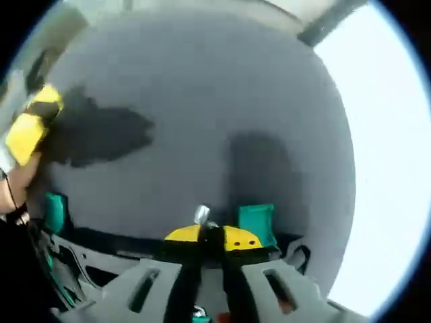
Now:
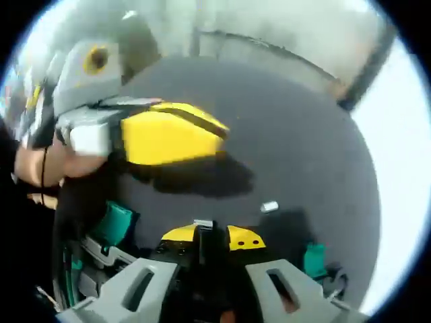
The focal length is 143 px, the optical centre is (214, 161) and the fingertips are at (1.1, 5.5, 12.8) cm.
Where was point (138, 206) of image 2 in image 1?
[63, 188]
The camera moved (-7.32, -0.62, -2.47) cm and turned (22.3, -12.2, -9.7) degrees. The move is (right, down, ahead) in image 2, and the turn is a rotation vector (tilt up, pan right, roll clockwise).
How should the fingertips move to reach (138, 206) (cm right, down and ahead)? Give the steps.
Same point in image 1: (63, 188)
Lens distortion: too large to triangulate
Depth by eye ≈ 13.7 cm
Right of the camera ≈ -8.4 cm
Down from the camera ≈ 5.0 cm
From the fingertips = (right, down, depth) - fingertips = (-8.4, 5.0, 13.7) - (1.1, 5.5, 12.8) = (-9.5, -0.5, 0.9) cm
Between the fingers? no
